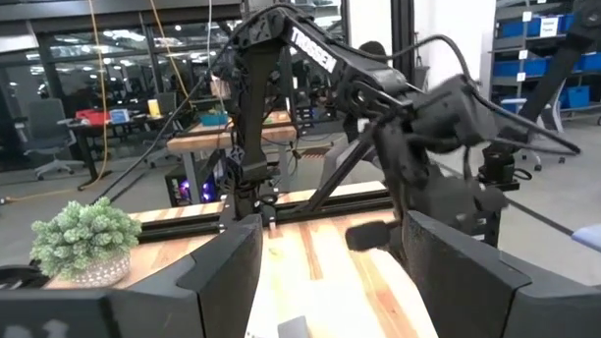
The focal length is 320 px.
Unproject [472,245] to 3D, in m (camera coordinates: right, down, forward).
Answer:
(0.042, 0.019, 0.077)

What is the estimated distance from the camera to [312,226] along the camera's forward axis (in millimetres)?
681

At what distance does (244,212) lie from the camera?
697mm

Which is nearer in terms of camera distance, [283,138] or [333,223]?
[333,223]

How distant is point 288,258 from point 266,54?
1.174ft

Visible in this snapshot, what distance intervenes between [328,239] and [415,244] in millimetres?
541

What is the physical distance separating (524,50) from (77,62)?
615.6 centimetres

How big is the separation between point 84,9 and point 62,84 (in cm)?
108.0

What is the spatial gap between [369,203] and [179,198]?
211.7 cm

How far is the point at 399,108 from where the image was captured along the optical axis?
0.34m

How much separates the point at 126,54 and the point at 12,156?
229.4cm

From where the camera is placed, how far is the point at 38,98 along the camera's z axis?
14.749 ft

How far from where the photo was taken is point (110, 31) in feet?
14.36

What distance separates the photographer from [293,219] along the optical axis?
0.71m

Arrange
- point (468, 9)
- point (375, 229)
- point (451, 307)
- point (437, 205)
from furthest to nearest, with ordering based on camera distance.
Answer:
point (468, 9) → point (375, 229) → point (437, 205) → point (451, 307)

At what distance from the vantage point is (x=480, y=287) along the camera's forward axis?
0.07 meters

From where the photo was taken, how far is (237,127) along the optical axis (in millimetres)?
624

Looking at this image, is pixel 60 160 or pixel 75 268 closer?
pixel 75 268

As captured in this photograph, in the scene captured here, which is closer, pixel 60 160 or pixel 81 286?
pixel 81 286

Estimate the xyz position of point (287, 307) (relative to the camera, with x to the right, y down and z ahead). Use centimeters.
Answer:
(-1.9, 19.6, 44.9)

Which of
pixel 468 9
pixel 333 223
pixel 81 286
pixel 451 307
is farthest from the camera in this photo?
pixel 468 9

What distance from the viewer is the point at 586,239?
1114 millimetres

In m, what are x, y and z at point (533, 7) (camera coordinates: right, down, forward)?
(3.422, -2.370, 4.622)
